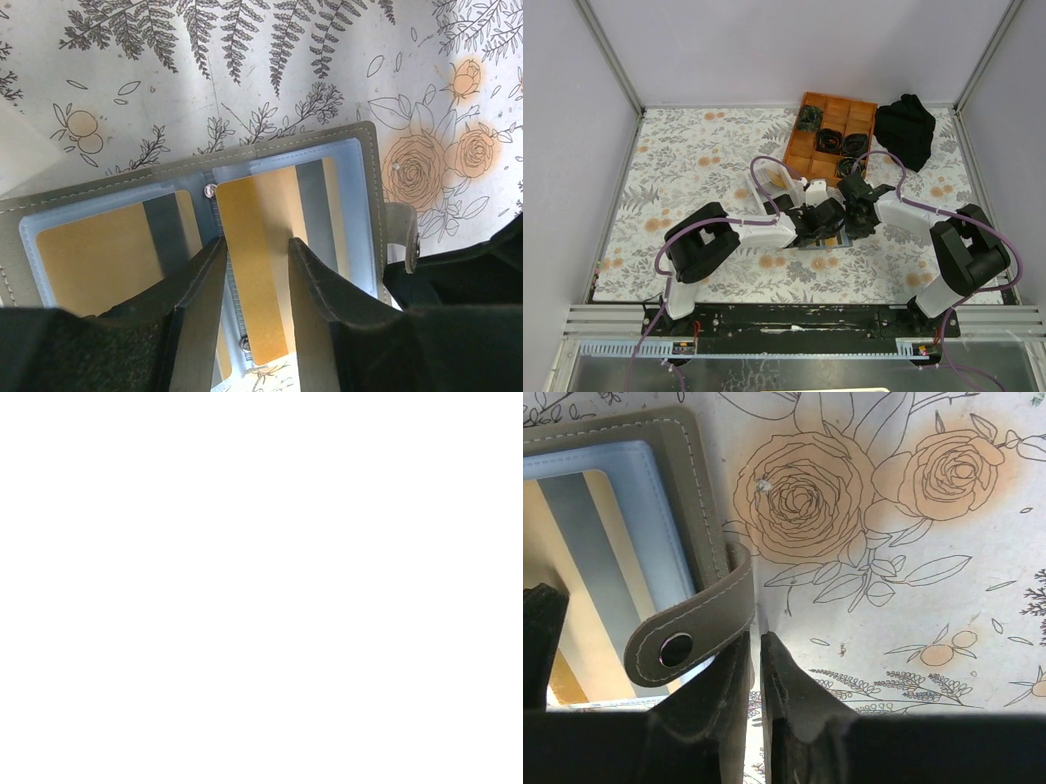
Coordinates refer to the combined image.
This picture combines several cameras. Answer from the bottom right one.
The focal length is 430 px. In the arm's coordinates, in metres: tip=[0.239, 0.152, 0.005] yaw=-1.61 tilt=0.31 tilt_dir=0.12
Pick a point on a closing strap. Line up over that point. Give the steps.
Closing strap: at (693, 629)
Going straight down, the gripper lands at: (754, 634)
Error right in the picture ≈ -0.013 m
Error up in the picture ≈ 0.029 m
Picture right, in the arm's axes = (cos(yaw), sin(yaw)) = (cos(-1.61), sin(-1.61)) = (-0.039, -0.999)
Picture up, in the arm's axes = (-sin(yaw), cos(yaw)) = (0.999, -0.039)
Move = error right × picture right + error up × picture up = -0.013 × (-0.039, -0.999) + 0.029 × (0.999, -0.039) = (0.029, 0.012) m
New position = tip + move = (0.239, 0.152) + (0.029, 0.012) = (0.268, 0.164) m
Distance to move = √(0.029² + 0.012²) = 0.031 m
Lined up before the move (within 0.02 m)? 0.031 ≥ 0.02, so no
